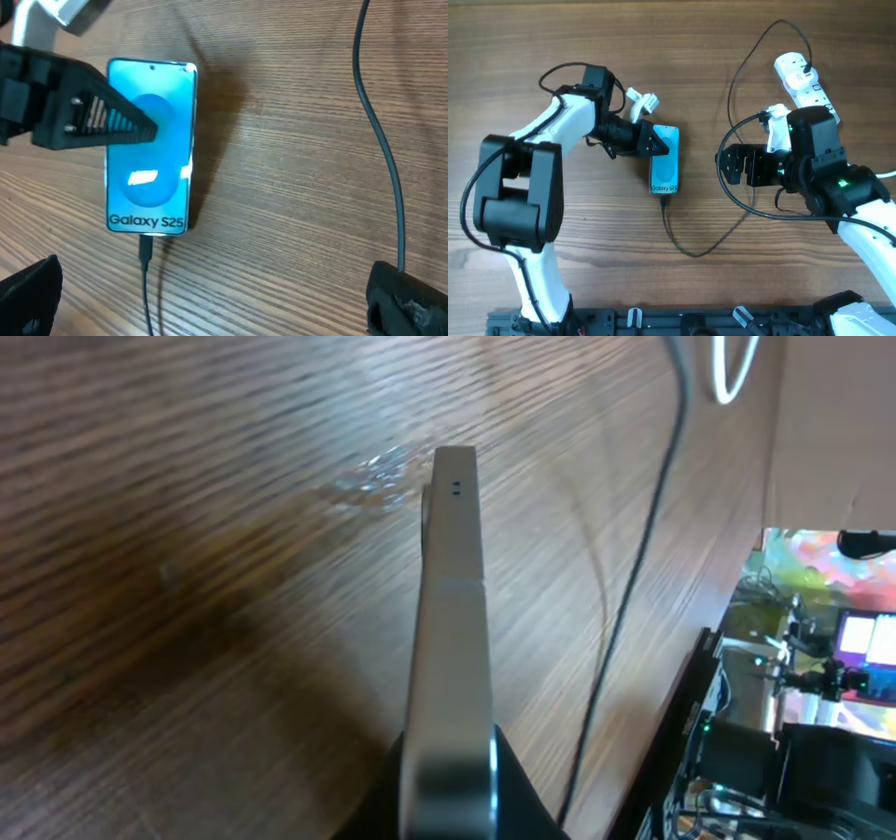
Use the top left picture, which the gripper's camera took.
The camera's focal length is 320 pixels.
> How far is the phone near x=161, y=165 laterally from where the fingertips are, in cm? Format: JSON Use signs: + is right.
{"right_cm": -4.4}
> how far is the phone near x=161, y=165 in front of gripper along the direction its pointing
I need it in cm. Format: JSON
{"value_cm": 16.0}
